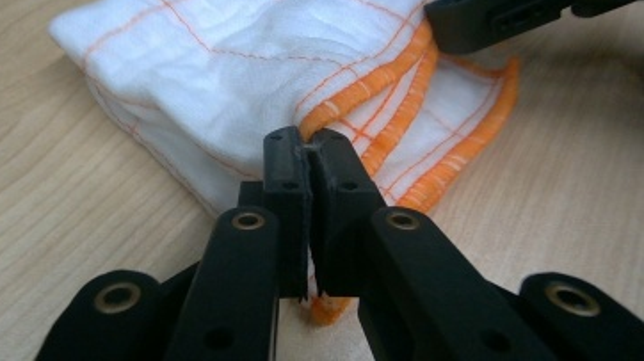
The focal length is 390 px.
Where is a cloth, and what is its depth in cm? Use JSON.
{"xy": [255, 41], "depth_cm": 13.4}
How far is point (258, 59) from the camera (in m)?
0.121
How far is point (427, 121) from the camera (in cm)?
15.0
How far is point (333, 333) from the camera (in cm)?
11.3
